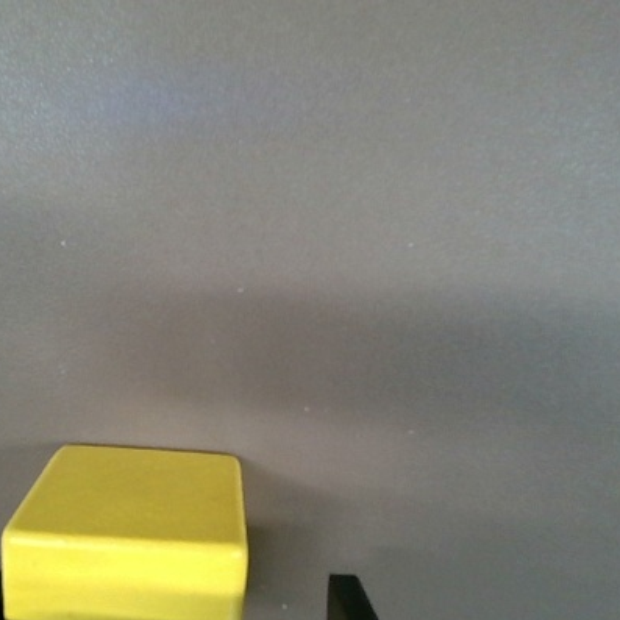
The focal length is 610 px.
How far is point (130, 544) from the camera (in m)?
0.124
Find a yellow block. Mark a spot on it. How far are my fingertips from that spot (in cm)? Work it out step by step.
Where the fingertips would meet: at (181, 597), depth ≈ 16.4 cm
Yellow block: at (125, 550), depth ≈ 12.3 cm
Forward = object depth - fingertip depth = 12.3 - 16.4 = -4.1 cm
Right of the fingertips ≈ -0.9 cm
Down from the fingertips ≈ -2.4 cm
Total distance = √(forward² + right² + down²) = √((-4.1)² + (-0.9)² + (-2.4)²) = 4.8 cm
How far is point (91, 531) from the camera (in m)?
0.126
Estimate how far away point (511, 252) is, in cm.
15.1
